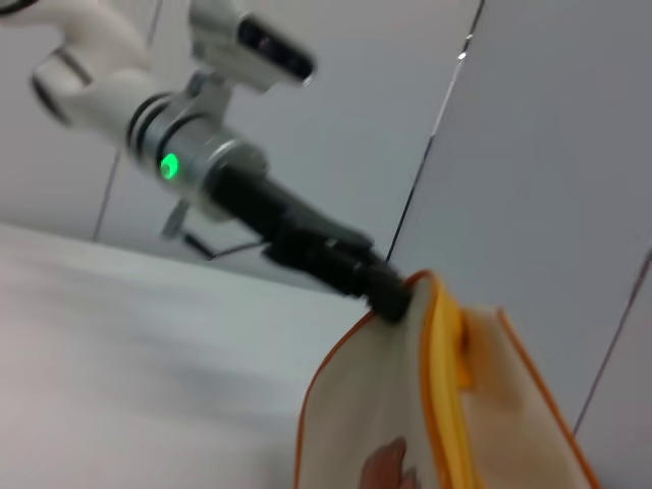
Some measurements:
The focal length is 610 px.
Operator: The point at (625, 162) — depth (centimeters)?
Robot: 66.9
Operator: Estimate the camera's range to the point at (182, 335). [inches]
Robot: 26.2
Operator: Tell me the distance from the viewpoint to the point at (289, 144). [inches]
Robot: 35.4
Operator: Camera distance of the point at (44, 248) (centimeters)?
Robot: 77.6
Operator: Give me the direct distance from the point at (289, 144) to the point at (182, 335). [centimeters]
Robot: 35.3
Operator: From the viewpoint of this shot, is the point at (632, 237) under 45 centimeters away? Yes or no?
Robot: No
